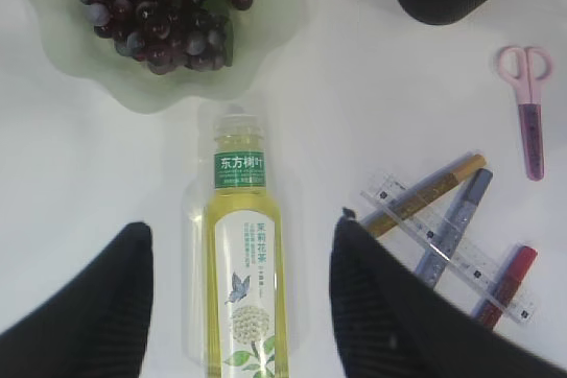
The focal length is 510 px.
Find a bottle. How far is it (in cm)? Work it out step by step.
Position in the image: (245, 344)
Opposite edges: (205, 253), (281, 252)
Size in the image = sqrt((281 - 205)^2 + (253 - 252)^2) = 76 px
True size: about 5.6 cm
Distance = focal length * true size / size in the image = 510 * 5.6 / 76 = 37.6 cm
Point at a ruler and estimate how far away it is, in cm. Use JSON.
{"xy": [428, 226], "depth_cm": 43.9}
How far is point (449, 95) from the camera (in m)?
0.468
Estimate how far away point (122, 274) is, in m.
0.093
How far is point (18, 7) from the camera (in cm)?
44.9
